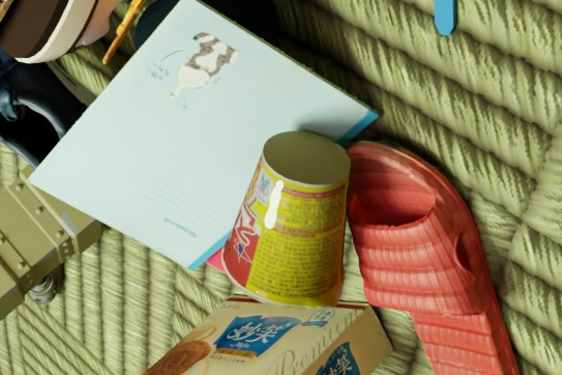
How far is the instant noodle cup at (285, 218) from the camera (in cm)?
74.2
